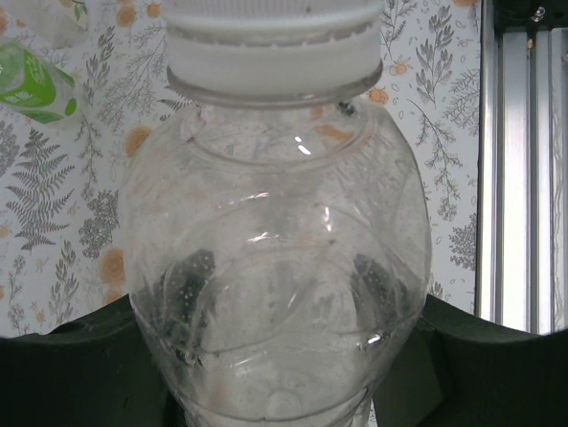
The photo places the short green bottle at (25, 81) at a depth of 37.6 centimetres.
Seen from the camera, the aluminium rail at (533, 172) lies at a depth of 35.6 centimetres.
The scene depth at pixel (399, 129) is 38.6 centimetres.
